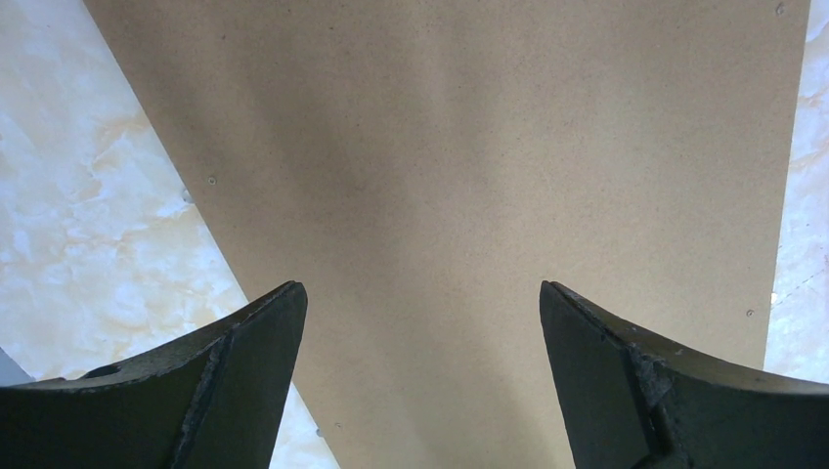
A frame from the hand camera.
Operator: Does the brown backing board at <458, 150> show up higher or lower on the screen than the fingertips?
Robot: The brown backing board at <458, 150> is higher in the image.
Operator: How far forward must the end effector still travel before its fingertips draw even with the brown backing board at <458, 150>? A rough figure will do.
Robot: 3 inches more.
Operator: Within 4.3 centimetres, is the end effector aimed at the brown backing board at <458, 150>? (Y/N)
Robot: Y
